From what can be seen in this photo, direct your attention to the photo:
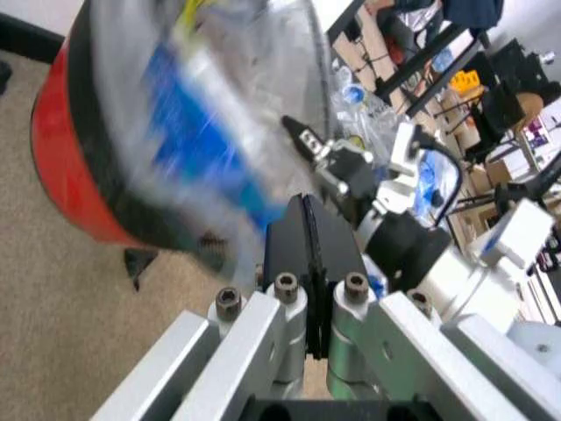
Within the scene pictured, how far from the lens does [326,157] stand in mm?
287

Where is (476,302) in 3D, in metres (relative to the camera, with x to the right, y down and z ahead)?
(0.158, 0.053, 0.226)

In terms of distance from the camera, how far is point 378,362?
0.076m

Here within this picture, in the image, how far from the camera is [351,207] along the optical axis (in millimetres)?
270

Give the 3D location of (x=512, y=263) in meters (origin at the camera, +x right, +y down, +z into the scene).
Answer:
(0.191, 0.031, 0.232)

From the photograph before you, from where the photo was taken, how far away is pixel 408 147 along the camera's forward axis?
0.274 metres

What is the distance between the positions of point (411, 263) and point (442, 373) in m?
0.211

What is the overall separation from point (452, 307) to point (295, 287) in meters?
0.202

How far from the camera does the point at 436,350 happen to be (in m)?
0.060

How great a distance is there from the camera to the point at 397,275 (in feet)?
0.849

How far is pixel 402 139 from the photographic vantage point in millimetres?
278

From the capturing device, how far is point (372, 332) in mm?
76

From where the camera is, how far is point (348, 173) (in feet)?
0.870

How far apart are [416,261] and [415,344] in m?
0.205

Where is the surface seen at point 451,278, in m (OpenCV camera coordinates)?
(0.143, 0.040, 0.234)
